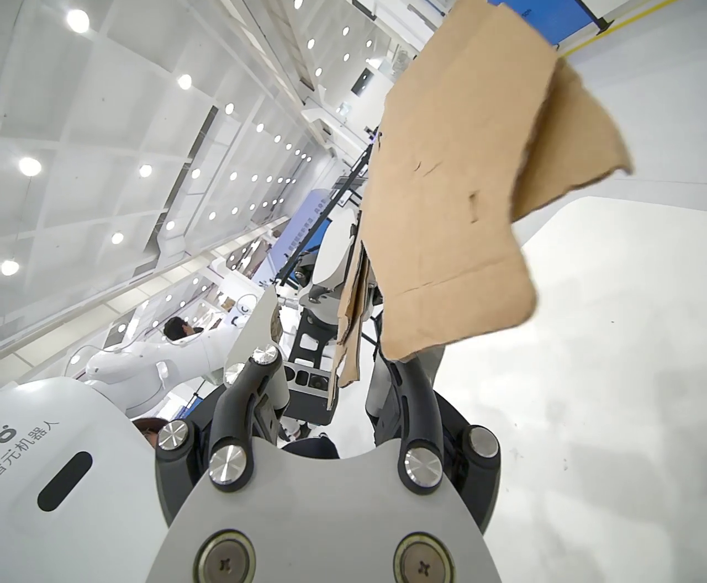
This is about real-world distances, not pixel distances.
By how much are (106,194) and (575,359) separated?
16.414 feet

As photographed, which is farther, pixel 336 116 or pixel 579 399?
pixel 336 116

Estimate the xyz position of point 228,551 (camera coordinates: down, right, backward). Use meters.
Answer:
(0.050, -0.020, -0.047)

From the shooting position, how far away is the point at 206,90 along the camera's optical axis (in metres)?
3.916

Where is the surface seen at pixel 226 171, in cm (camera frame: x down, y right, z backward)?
(-227.8, -229.2, -539.2)

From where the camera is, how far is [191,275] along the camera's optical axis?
5.488m

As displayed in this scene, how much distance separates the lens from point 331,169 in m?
6.514

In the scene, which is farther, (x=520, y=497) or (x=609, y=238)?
(x=609, y=238)

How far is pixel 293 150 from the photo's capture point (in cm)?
644.3

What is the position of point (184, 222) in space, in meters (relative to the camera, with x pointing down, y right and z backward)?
(-1.208, -3.066, -5.283)

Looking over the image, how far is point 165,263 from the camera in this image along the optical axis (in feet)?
17.868

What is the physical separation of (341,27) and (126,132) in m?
4.596

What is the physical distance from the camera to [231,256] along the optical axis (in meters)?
6.228

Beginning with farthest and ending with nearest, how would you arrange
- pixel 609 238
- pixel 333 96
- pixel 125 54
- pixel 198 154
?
1. pixel 333 96
2. pixel 198 154
3. pixel 125 54
4. pixel 609 238

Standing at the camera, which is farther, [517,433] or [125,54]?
[125,54]

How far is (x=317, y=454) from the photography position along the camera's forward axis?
1.100m

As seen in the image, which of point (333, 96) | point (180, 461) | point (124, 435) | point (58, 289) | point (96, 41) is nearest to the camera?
point (180, 461)

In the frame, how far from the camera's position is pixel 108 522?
26.8 cm

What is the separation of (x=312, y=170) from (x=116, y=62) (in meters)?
4.306

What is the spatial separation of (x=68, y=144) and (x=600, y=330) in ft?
14.764

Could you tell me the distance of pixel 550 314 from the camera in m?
0.417

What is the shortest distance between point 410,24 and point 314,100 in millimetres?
2925

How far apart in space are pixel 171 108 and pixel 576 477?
16.486ft
